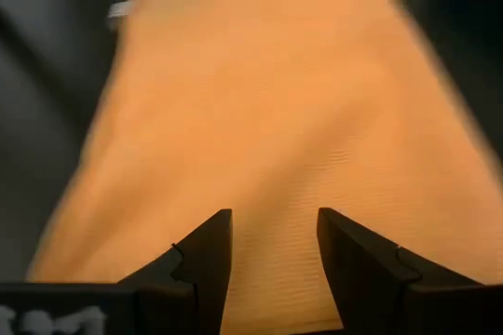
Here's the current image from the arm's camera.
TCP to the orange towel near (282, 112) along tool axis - 6.2 cm
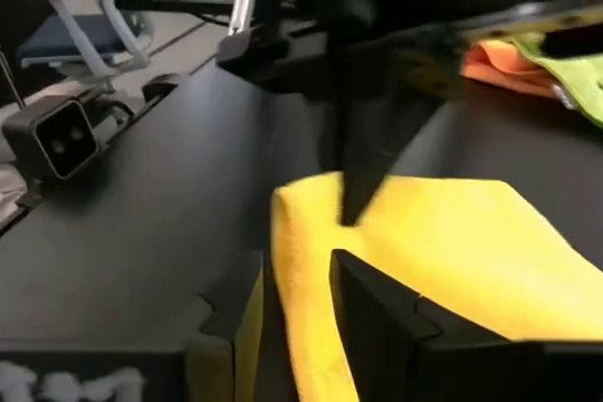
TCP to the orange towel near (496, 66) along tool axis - 26.4 cm
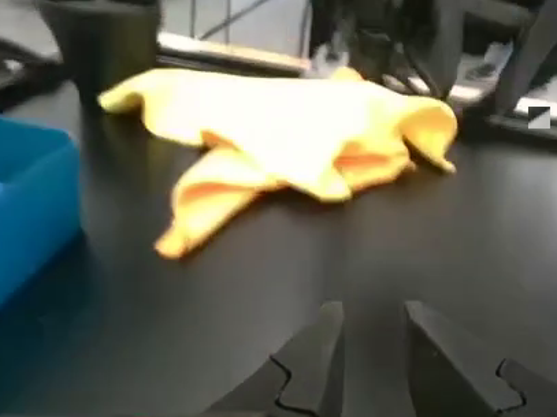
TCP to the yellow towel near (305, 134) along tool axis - 32.8 cm
